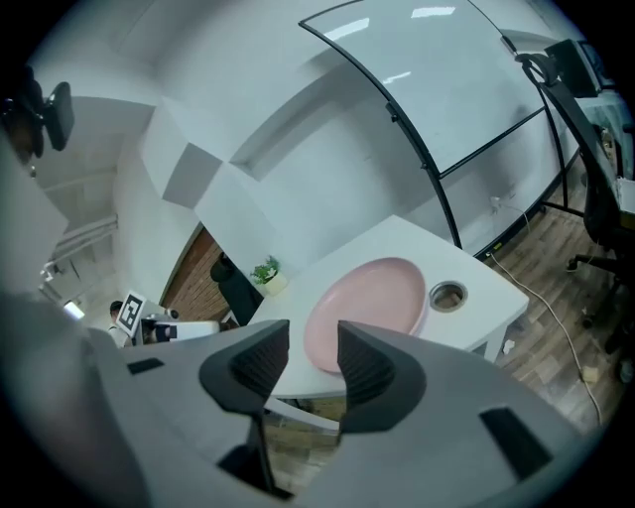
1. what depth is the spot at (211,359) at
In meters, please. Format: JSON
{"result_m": 0.050}
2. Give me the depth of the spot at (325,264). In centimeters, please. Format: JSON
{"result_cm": 68.0}
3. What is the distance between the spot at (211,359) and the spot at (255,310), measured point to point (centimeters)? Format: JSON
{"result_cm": 101.9}
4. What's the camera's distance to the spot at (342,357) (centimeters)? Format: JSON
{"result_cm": 9.6}
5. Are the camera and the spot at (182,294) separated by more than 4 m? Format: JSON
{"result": false}
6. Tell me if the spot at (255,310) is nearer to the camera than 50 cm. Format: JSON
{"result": false}
